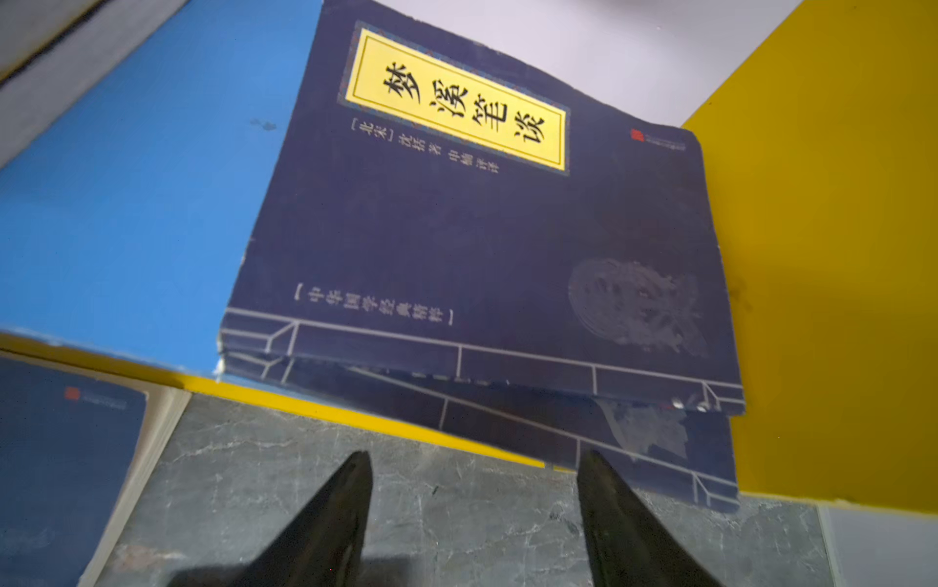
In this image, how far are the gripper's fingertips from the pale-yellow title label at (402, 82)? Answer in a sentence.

Measured from the fingertips, the pale-yellow title label at (402, 82) is 5.3 inches away.

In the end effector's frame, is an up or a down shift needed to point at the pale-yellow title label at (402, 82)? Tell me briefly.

The gripper should go up.

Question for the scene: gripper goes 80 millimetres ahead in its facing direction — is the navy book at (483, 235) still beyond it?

No.

